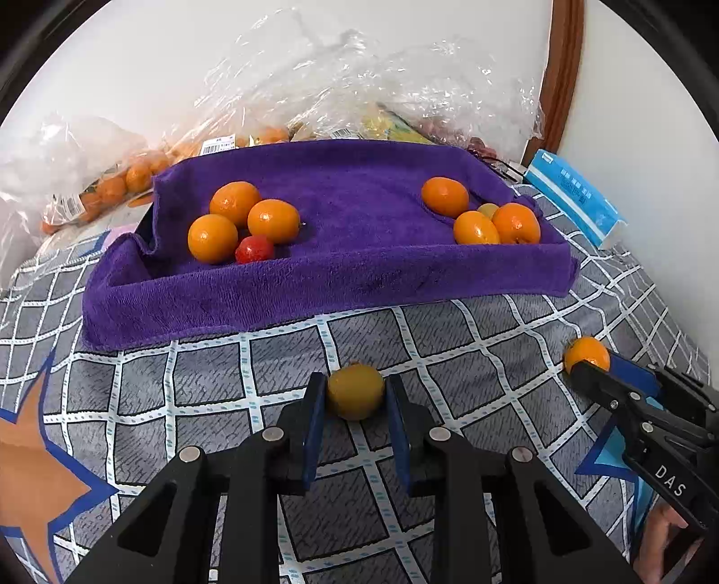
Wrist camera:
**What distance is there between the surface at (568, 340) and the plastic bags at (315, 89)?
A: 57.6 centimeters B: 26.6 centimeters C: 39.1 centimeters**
C

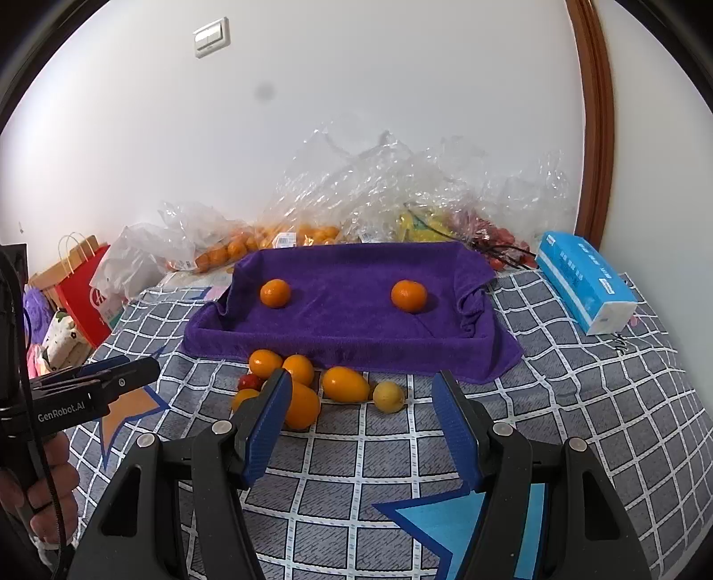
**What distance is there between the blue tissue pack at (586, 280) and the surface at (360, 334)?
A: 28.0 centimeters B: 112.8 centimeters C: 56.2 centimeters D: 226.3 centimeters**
A

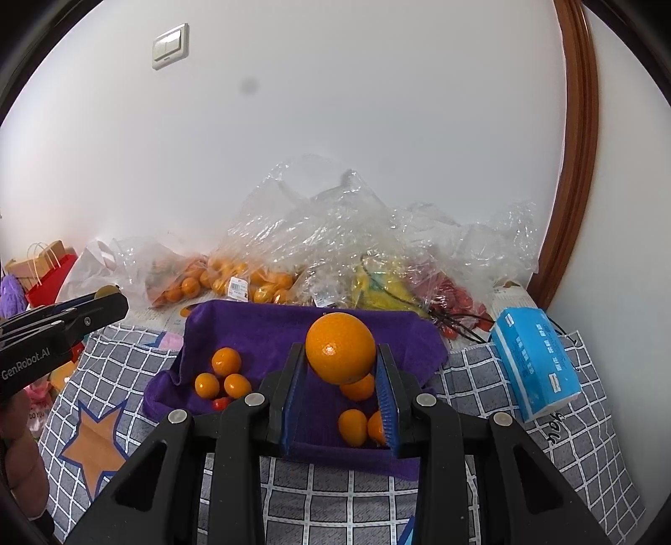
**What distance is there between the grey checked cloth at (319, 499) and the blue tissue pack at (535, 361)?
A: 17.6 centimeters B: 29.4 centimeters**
B

